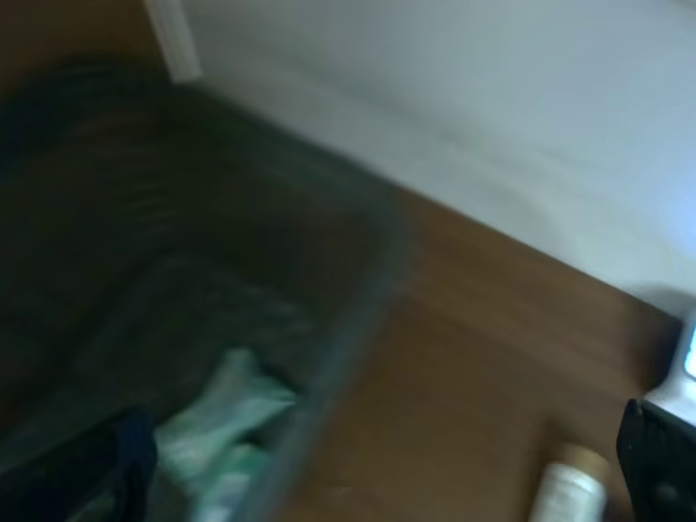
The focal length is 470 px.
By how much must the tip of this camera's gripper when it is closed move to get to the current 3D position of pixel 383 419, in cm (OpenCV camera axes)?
(3.4, 14.8, 44.2)

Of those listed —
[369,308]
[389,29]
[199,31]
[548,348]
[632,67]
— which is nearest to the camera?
[369,308]

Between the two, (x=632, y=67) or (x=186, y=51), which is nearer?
(x=632, y=67)

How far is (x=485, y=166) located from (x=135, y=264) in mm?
424

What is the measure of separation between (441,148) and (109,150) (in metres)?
0.37

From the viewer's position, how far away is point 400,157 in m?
0.65

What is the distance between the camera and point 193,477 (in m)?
0.47

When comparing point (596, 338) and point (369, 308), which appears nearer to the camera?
point (369, 308)

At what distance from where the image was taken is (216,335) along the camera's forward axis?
539 millimetres

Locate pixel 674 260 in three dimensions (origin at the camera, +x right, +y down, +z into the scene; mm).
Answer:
(402, -1, 541)

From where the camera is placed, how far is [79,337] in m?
0.51

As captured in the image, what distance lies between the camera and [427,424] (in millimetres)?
538

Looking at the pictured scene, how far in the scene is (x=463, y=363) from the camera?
22.51 inches

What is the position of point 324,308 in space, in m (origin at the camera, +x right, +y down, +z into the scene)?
(-0.026, 0.054, 0.540)

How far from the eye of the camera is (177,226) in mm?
536

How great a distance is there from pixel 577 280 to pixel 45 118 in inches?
24.81

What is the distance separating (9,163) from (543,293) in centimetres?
59.4

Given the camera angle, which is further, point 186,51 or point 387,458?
point 186,51

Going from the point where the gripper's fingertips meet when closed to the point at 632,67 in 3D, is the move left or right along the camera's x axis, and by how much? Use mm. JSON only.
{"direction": "right", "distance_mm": 244}

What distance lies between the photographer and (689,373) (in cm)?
51.7

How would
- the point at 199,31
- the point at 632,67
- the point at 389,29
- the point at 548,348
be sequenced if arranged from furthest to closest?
the point at 199,31 → the point at 548,348 → the point at 389,29 → the point at 632,67

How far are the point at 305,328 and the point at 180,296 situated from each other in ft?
0.48

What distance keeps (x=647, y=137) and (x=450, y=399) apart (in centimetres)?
35.4

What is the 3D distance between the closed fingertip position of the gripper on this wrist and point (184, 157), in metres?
0.40

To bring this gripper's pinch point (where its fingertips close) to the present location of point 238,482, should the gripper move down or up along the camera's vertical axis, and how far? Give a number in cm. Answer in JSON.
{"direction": "down", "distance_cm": 17.8}

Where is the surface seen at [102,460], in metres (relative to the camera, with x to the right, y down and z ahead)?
(-0.041, 0.034, 0.083)

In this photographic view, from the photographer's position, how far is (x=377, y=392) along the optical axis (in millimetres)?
550
